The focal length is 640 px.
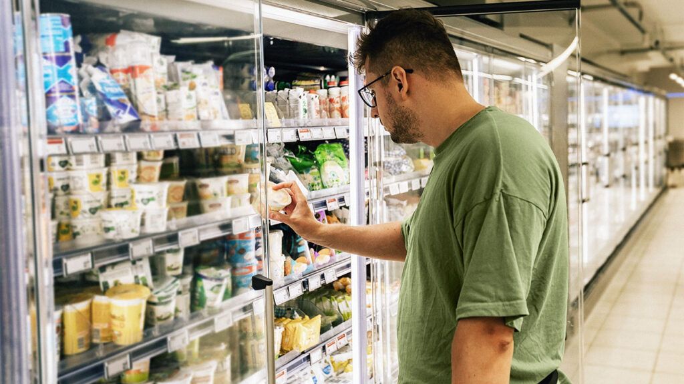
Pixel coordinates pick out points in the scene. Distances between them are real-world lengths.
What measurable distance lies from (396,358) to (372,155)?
109 cm

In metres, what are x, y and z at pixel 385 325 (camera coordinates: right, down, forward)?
(0.20, 0.62, 2.97)

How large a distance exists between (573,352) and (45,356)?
2.23 meters

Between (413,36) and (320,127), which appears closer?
(413,36)

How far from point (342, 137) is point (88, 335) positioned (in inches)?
61.2

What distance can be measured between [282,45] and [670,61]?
16096mm

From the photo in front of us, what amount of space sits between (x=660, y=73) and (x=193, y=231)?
19277mm

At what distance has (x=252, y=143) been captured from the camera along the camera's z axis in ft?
5.77

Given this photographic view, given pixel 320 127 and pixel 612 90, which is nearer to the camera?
pixel 320 127

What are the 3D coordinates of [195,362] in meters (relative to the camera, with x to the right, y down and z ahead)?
(-0.40, 0.46, 1.72)

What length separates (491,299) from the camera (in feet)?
4.28

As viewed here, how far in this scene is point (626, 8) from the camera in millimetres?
7891

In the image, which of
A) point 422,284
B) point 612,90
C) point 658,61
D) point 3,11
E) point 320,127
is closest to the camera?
point 3,11

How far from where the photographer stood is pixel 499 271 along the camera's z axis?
1306 millimetres

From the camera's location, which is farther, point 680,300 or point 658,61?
point 658,61

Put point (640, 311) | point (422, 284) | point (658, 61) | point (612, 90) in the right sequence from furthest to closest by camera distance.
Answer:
1. point (658, 61)
2. point (612, 90)
3. point (640, 311)
4. point (422, 284)

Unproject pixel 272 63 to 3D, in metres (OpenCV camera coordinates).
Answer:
(-0.33, -0.62, 3.08)

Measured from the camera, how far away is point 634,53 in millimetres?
12875

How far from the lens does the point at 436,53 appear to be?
154cm

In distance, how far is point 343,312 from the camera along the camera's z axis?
3.16m

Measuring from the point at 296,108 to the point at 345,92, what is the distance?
39 centimetres

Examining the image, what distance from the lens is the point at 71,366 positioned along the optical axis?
1342mm

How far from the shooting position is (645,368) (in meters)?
4.44
